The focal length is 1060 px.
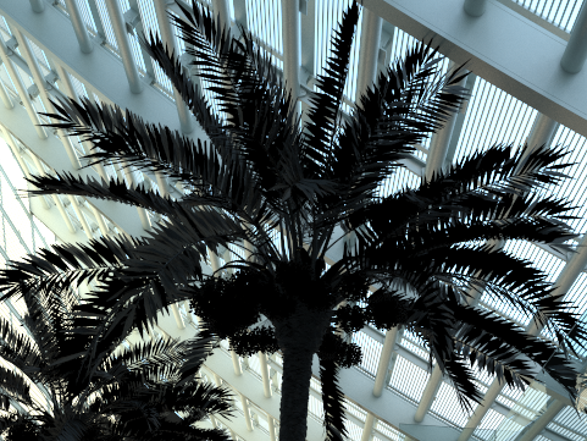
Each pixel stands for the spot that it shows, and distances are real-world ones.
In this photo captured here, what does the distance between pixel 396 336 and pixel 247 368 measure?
35.9 ft

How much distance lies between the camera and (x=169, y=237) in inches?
310

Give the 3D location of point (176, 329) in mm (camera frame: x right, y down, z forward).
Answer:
(-3030, 2758, 27856)

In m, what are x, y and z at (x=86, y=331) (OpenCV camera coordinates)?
(-1.56, 0.82, 8.13)

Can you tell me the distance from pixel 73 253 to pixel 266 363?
600 inches

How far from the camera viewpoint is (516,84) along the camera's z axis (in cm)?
959

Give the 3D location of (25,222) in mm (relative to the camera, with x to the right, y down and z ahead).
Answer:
(-6765, 134, 28119)

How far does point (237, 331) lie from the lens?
360 inches

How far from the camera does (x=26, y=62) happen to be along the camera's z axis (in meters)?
20.4

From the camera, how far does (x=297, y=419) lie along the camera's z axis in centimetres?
887

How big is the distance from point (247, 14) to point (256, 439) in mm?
21495

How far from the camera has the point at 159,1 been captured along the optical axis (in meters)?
13.5

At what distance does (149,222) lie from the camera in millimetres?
22096

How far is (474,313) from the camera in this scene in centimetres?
907

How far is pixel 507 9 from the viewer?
32.2 ft

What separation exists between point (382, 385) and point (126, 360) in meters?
6.58

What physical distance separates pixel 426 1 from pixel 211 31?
1978 millimetres
